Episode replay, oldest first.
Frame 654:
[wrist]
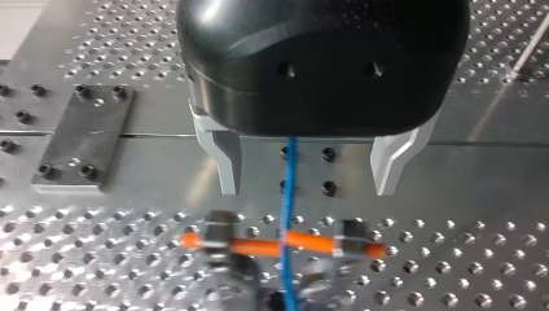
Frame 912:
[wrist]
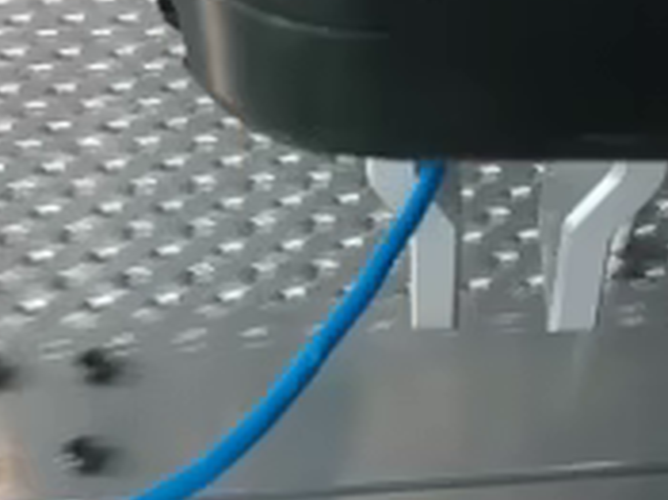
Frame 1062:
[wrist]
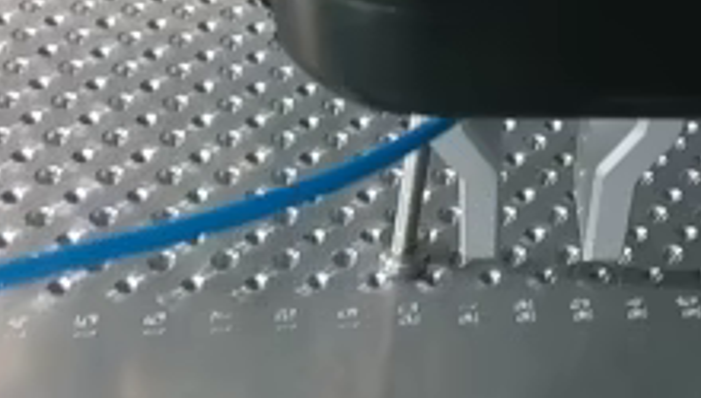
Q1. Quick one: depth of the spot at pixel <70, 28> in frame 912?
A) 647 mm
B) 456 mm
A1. B)

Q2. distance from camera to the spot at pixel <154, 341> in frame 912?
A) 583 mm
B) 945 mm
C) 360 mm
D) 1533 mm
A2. C)

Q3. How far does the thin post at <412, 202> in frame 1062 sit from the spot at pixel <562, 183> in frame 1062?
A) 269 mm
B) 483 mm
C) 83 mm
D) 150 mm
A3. C)

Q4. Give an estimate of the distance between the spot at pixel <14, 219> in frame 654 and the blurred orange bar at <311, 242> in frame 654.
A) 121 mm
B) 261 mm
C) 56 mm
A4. B)

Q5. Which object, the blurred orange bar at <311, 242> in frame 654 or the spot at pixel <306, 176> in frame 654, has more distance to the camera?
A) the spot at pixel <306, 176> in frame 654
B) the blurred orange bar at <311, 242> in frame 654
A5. A)

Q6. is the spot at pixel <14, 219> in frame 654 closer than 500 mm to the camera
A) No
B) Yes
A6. B)

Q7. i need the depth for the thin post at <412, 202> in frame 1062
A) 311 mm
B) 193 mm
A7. A)

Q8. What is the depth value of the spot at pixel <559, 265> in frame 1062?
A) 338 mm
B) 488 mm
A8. A)

